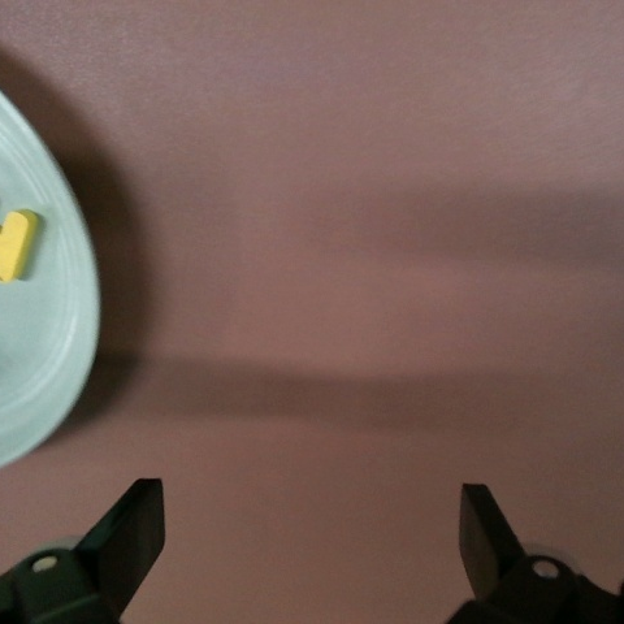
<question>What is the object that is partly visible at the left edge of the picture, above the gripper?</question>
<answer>A pale, round plate or shallow dish</answer>
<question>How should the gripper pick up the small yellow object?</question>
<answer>It should close its fingers gently on the sides of the yellow object and lift it straight up, taking care not to strike the rim of the dish beneath it.</answer>
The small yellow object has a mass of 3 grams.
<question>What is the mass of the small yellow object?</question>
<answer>The small yellow object has a mass of 3 grams.</answer>
<question>Give the distance from the end effector fingertips to the plate at (56,326).</question>
<answer>14.3 centimetres.</answer>
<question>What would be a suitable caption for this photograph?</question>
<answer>Gripper above a pinkish-brown surface beside a pale dish</answer>
